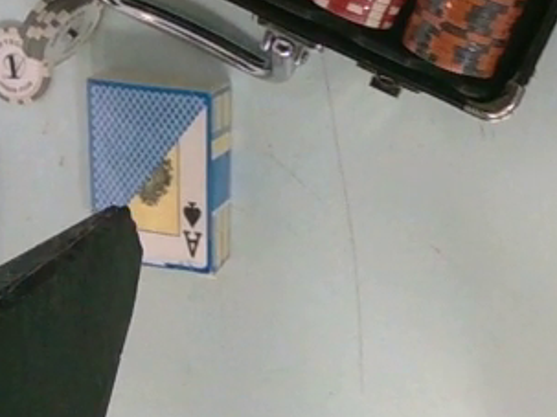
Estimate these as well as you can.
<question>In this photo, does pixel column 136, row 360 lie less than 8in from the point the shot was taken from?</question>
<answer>No</answer>
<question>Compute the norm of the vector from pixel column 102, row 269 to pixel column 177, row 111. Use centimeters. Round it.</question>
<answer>24cm</answer>
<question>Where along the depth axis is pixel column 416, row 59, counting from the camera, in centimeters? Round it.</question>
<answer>30cm</answer>
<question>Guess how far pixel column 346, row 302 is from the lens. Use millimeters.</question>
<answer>394mm</answer>
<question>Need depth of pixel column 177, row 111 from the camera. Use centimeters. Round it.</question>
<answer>37cm</answer>
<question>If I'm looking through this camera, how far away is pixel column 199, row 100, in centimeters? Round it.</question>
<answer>36cm</answer>
